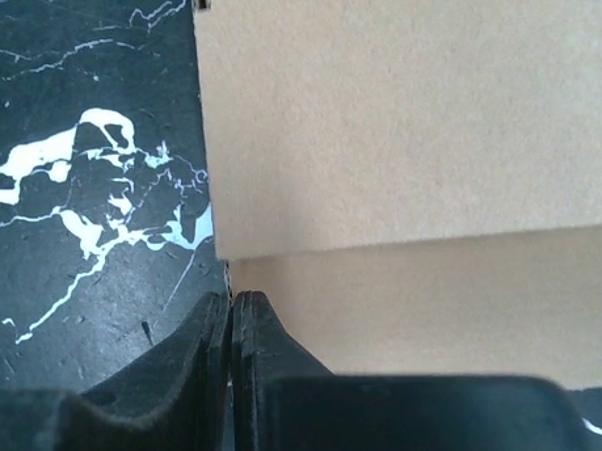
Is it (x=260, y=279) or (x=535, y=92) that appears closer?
(x=535, y=92)

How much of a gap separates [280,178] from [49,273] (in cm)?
10.6

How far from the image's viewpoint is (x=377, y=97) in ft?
0.416

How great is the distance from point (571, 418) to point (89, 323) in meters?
0.176

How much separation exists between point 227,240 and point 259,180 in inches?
0.64

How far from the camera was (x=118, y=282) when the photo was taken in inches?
7.16

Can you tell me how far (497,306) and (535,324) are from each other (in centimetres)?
1.6

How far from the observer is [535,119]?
5.09 inches

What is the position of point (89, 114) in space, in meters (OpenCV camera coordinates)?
(-0.076, -0.040, 0.182)

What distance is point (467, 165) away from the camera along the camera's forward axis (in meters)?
0.129

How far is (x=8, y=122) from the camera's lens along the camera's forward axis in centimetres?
17.9

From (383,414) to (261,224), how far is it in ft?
0.308

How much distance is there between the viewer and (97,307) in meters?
0.181

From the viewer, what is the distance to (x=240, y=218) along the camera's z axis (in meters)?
0.124

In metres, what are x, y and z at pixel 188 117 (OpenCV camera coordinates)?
(-0.041, -0.039, 0.185)

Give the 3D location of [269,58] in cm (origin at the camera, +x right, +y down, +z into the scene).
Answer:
(-0.8, -4.0, 12.5)

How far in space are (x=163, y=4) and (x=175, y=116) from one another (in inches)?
1.59

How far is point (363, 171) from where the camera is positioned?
4.98 inches

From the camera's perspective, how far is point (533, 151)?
0.129m

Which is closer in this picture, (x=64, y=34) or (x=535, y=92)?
(x=535, y=92)
